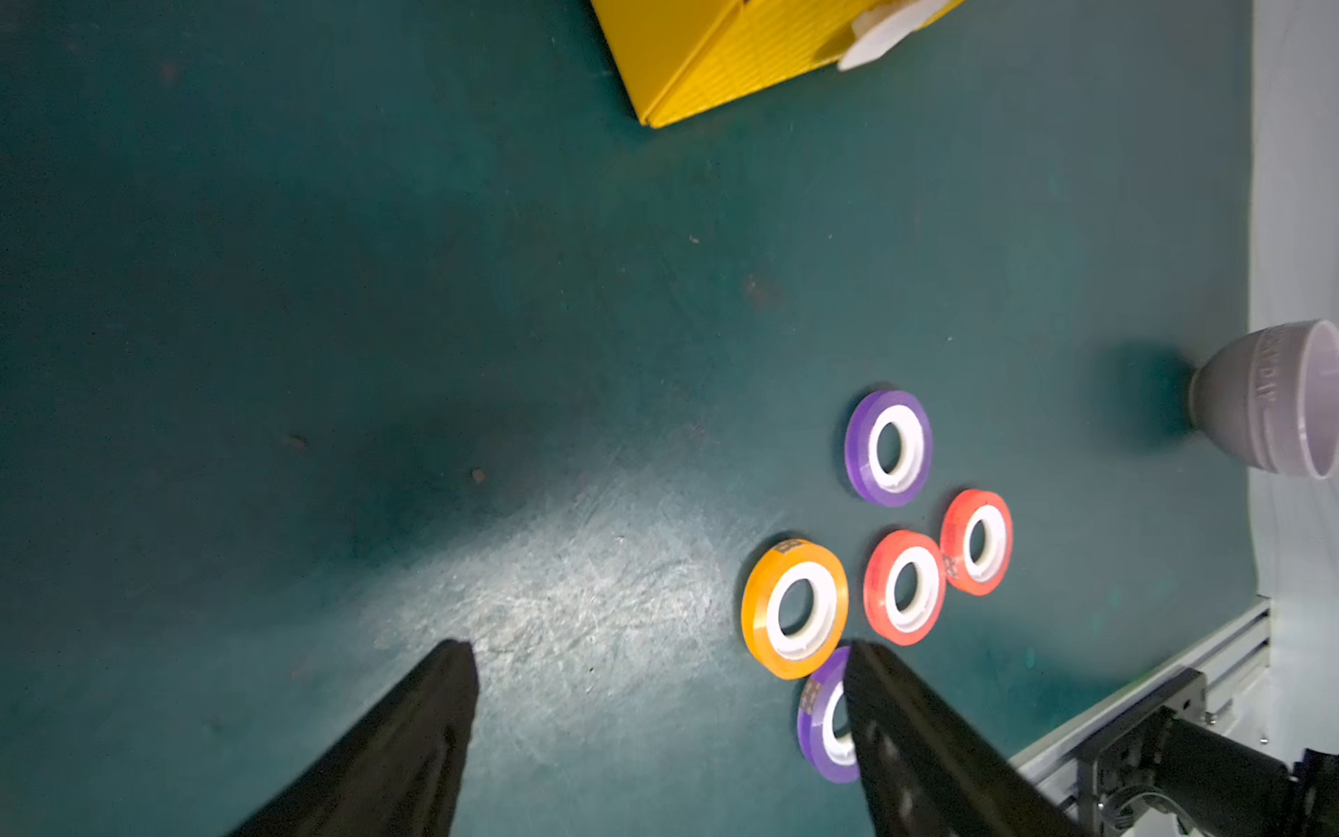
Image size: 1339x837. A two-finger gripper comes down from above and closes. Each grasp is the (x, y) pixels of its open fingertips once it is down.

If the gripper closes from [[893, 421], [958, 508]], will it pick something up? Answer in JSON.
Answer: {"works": false, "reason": "slips"}

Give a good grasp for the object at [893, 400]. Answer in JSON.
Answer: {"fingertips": [[880, 528], [895, 368]]}

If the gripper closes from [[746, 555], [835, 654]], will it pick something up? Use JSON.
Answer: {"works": false, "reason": "blocked"}

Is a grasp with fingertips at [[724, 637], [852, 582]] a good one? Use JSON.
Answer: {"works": true}

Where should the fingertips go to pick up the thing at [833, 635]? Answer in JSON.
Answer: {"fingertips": [[755, 696], [828, 522]]}

